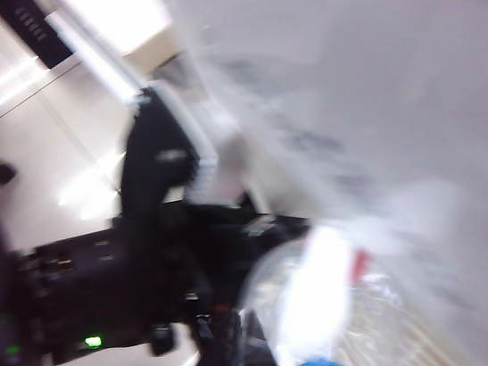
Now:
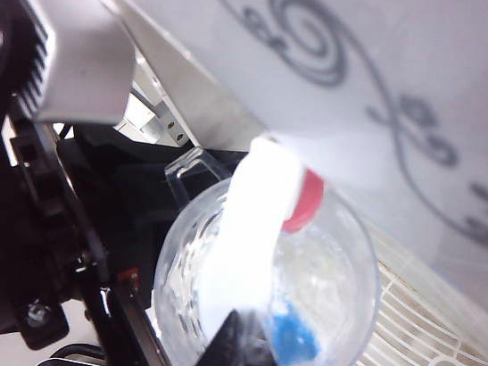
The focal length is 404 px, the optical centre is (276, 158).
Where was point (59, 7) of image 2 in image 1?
[213, 139]
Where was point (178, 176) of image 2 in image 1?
[255, 237]
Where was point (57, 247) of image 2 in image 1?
[176, 284]
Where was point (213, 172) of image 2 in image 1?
[281, 234]
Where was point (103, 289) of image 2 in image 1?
[201, 318]
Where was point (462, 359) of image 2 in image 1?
out of view
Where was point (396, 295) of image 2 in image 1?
[426, 354]
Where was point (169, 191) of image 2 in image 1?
[249, 248]
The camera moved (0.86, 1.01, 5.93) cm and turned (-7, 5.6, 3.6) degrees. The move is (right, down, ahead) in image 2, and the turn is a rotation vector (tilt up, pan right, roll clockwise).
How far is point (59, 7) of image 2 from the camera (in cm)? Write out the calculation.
In image 1: (213, 139)
Lens distortion: small
Without the rotation = (213, 139) rotated by (7, -5.6, -3.6) degrees = (168, 94)
Shift in x = 168 − 59 = 109 px
Pixels from centre = 168 − 276 = -108 px
Depth = (focal length × move right − pixels from centre × move ahead) ÷ shift = (404 × 0.86 − (-108) × 5.93) ÷ 109 = (347.44 − (-640.44)) ÷ 109 = 987.88 ÷ 109 = 9.1 cm
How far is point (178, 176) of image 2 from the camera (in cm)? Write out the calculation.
In image 1: (255, 237)
Lens distortion: small
Without the rotation = (255, 237) rotated by (7, -5.6, -3.6) degrees = (219, 190)
Shift in x = 219 − 178 = 41 px
Pixels from centre = 219 − 276 = -57 px
Depth = (focal length × move right − pixels from centre × move ahead) ÷ shift = (404 × 0.86 − (-57) × 5.93) ÷ 41 = (347.44 − (-338.01)) ÷ 41 = 685.45 ÷ 41 = 16.7 cm
